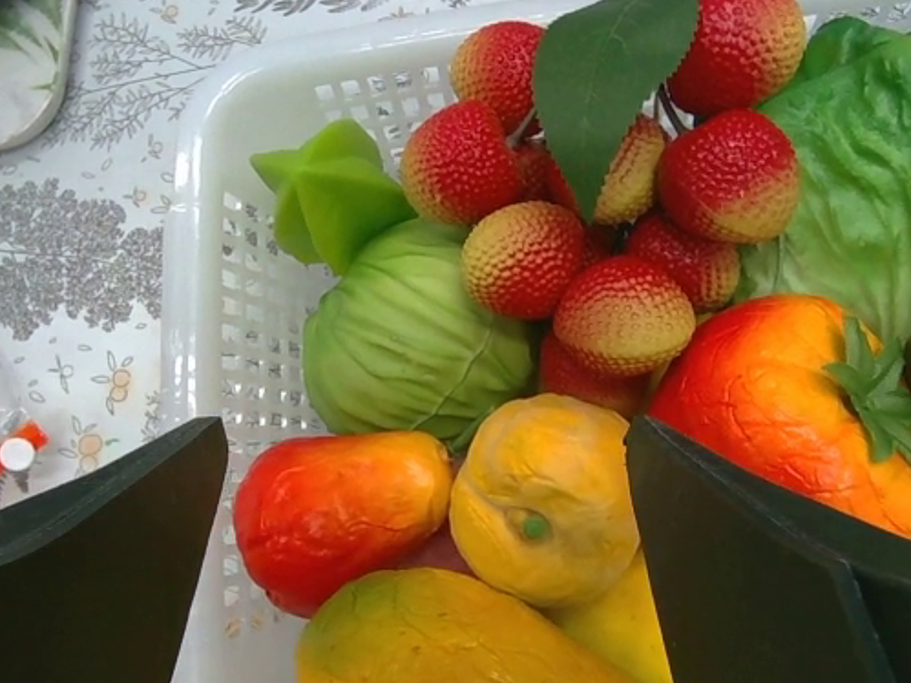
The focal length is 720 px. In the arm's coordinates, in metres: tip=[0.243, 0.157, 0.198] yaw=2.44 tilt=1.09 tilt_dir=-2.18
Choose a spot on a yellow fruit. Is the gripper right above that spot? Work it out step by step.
Yellow fruit: pixel (541, 501)
Spot straight below the gripper: (462, 454)
Error right in the image: about 0.022 m
Error up in the image: about -0.013 m
Image right, in the arm's axes = (cos(yaw), sin(yaw)) = (cos(2.44), sin(2.44)) = (-0.764, 0.645)
Image up, in the arm's axes = (-sin(yaw), cos(yaw)) = (-0.645, -0.764)
Move = error right * image right + error up * image up = 0.022 * (-0.764, 0.645) + (-0.013) * (-0.645, -0.764) = (-0.008, 0.024) m
New position = tip + move = (0.243, 0.157) + (-0.008, 0.024) = (0.235, 0.181) m
Distance to move = sqrt((-0.008)^2 + 0.024^2) = 0.025 m
Lined up (within 0.02 m)? 0.025 >= 0.02, so no
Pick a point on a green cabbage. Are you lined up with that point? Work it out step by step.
Green cabbage: pixel (402, 353)
Spot straight below the gripper: (462, 454)
Error right in the image: about -0.023 m
Error up in the image: about 0.035 m
Image right, in the arm's axes = (cos(yaw), sin(yaw)) = (cos(2.44), sin(2.44)) = (-0.764, 0.645)
Image up, in the arm's axes = (-sin(yaw), cos(yaw)) = (-0.645, -0.764)
Move = error right * image right + error up * image up = -0.023 * (-0.764, 0.645) + 0.035 * (-0.645, -0.764) = (-0.005, -0.042) m
New position = tip + move = (0.243, 0.157) + (-0.005, -0.042) = (0.238, 0.115) m
Distance to move = sqrt((-0.005)^2 + (-0.042)^2) = 0.042 m
Lined up (within 0.02 m)? 0.042 >= 0.02, so no
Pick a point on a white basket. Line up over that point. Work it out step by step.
White basket: pixel (236, 307)
Spot straight below the gripper: (462, 454)
Error right in the image: about -0.092 m
Error up in the image: about 0.059 m
Image right, in the arm's axes = (cos(yaw), sin(yaw)) = (cos(2.44), sin(2.44)) = (-0.764, 0.645)
Image up, in the arm's axes = (-sin(yaw), cos(yaw)) = (-0.645, -0.764)
Move = error right * image right + error up * image up = -0.092 * (-0.764, 0.645) + 0.059 * (-0.645, -0.764) = (0.032, -0.104) m
New position = tip + move = (0.243, 0.157) + (0.032, -0.104) = (0.275, 0.053) m
Distance to move = sqrt(0.032^2 + (-0.104)^2) = 0.109 m
Already lined up (within 0.02 m)? 0.109 >= 0.02, so no
